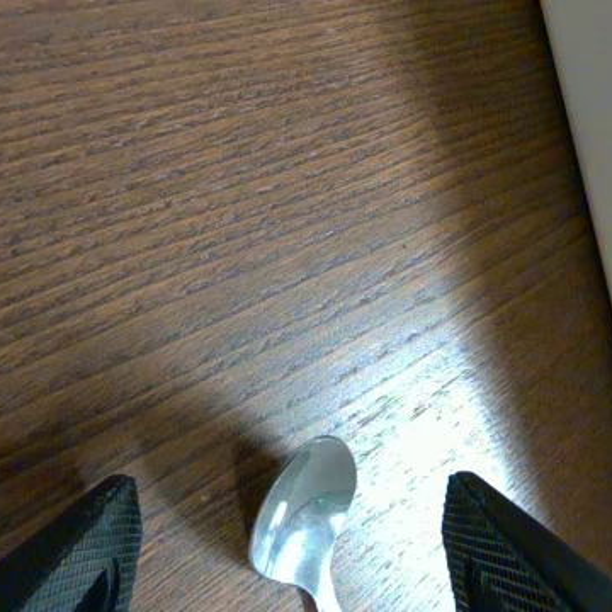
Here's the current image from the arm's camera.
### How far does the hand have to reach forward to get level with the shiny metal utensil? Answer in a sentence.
Only counting the approach direction, the shiny metal utensil is forward of the fingertip plane by 1.6 centimeters.

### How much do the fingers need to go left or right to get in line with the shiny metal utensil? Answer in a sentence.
With respect to the gripper tips, the lateral displacement of the shiny metal utensil is 0.3 centimeters to the right.

